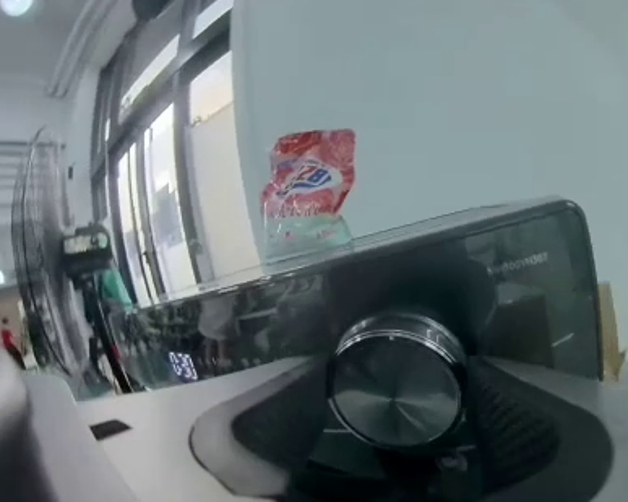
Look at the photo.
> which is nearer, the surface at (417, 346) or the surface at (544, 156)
surface at (417, 346)
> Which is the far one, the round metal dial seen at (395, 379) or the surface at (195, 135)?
surface at (195, 135)
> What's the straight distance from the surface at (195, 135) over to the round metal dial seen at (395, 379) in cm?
236.1
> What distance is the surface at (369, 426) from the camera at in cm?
9.9
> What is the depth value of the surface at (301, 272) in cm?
13.3
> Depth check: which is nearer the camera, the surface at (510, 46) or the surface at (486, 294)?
surface at (486, 294)
